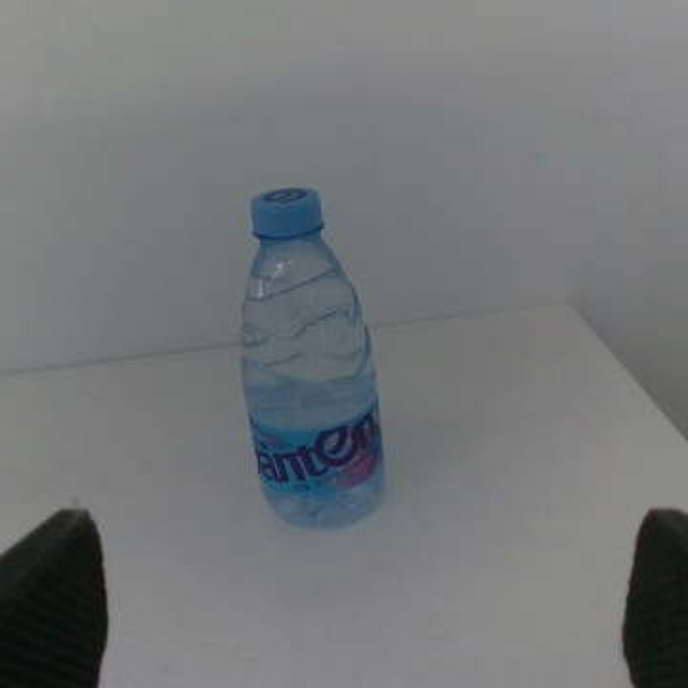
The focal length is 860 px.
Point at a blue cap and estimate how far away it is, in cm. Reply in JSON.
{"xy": [285, 209], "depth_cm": 37.5}
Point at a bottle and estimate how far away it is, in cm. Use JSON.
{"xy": [306, 343], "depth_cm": 39.2}
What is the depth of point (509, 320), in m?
0.646
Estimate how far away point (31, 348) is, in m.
0.651
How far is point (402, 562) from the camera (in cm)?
40.8
